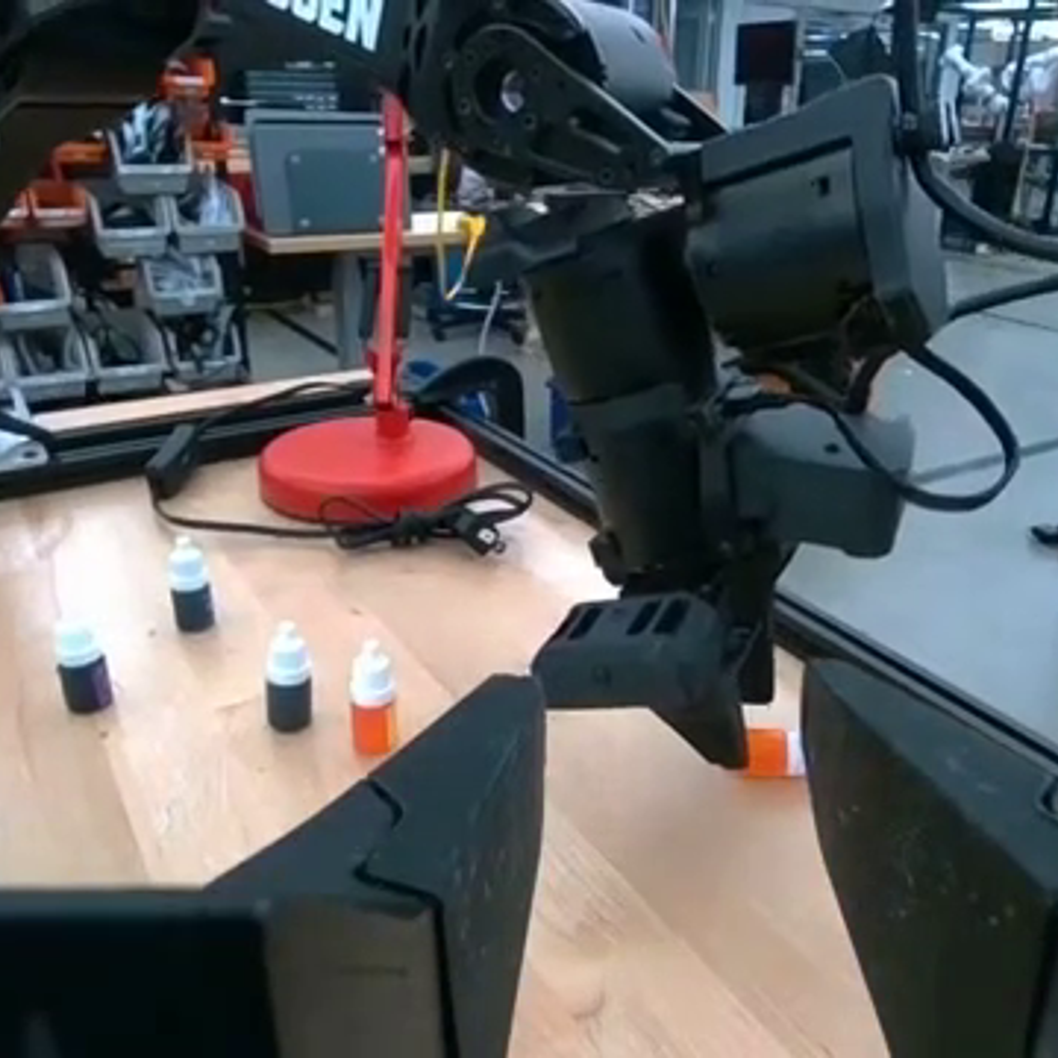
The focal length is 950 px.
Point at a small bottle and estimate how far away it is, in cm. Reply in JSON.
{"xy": [289, 659], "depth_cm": 39.7}
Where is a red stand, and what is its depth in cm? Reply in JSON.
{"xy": [386, 465], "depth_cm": 62.0}
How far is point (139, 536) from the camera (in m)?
0.58
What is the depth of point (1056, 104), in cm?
480.8
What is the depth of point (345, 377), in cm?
82.6
